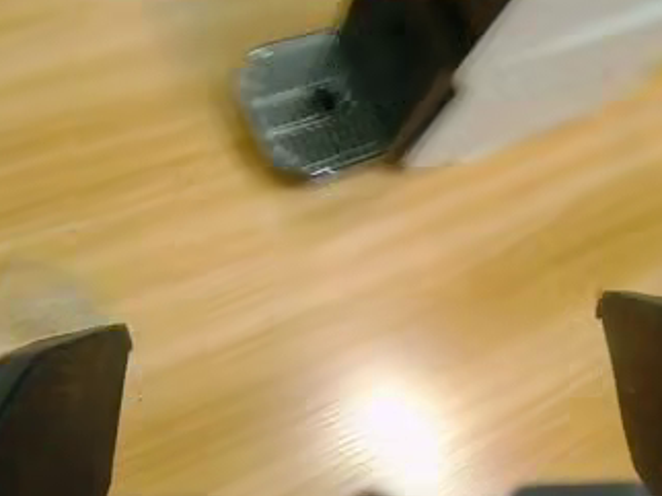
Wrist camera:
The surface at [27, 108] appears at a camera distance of fifteen inches.
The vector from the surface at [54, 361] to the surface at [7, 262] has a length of eleven inches.
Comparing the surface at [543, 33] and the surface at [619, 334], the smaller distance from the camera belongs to the surface at [619, 334].
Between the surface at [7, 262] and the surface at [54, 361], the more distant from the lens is the surface at [7, 262].
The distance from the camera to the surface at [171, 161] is fifteen inches.
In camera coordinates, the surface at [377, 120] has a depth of sixteen inches.
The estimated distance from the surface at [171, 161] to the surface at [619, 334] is thirteen inches.
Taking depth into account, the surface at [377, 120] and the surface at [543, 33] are five inches apart.
